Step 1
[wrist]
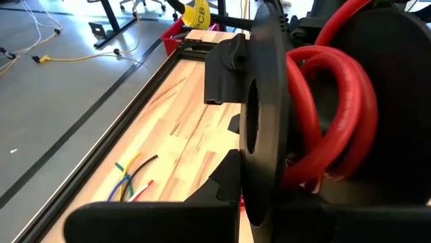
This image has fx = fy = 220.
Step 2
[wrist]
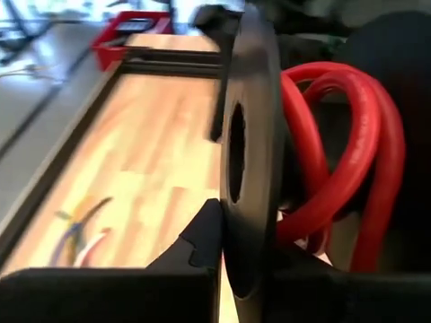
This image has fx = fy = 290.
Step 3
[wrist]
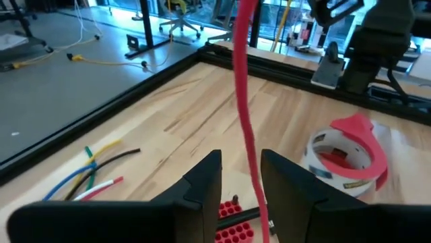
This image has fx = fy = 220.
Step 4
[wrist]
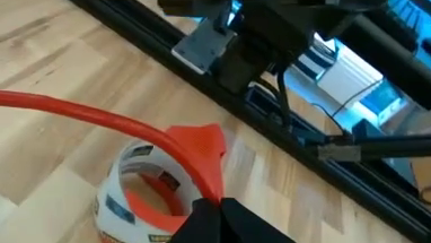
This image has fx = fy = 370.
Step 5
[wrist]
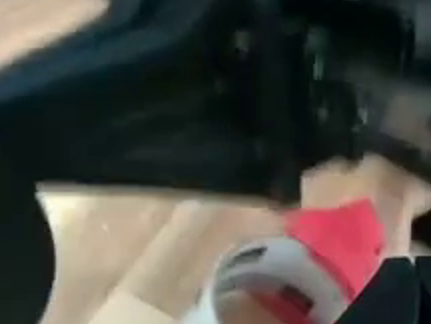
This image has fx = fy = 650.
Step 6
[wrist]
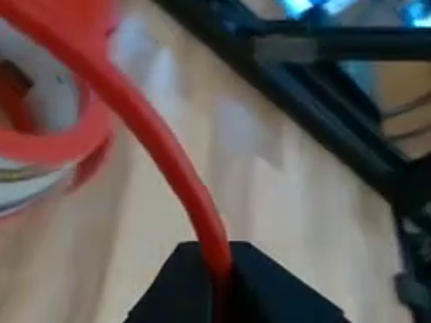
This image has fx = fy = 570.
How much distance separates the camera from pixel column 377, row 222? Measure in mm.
521 mm

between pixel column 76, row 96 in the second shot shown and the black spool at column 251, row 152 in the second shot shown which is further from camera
pixel column 76, row 96 in the second shot shown

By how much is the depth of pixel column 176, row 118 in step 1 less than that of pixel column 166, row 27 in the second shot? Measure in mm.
1641 mm

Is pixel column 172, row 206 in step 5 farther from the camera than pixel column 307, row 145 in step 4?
nope

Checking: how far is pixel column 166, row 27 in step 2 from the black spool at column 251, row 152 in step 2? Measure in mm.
2299 mm

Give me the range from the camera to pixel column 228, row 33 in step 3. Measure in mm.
2865 mm

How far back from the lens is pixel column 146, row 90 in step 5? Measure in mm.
141 mm

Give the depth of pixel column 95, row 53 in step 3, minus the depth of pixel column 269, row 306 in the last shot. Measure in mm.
2558 mm

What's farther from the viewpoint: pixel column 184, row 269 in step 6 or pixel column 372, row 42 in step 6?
pixel column 372, row 42 in step 6

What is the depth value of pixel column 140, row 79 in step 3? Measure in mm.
2175 mm

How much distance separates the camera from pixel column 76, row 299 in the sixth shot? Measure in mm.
244 mm

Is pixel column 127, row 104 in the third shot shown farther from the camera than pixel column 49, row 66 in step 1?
nope

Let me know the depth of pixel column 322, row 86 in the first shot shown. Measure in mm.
90 mm

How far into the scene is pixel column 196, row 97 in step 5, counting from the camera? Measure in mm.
146 mm

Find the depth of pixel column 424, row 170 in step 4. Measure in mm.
1207 mm

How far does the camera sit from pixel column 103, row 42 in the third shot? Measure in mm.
2918 mm

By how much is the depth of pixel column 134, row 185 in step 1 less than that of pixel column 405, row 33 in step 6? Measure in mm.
76 mm

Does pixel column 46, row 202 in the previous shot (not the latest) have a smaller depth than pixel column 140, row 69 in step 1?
yep

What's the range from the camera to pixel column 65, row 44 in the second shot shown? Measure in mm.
2430 mm

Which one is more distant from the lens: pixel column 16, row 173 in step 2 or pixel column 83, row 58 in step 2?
pixel column 83, row 58 in step 2

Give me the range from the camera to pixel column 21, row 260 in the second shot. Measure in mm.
358 mm

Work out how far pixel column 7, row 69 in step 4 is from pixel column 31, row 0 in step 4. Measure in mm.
132 mm

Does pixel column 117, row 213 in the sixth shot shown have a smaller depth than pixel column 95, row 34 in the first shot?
yep

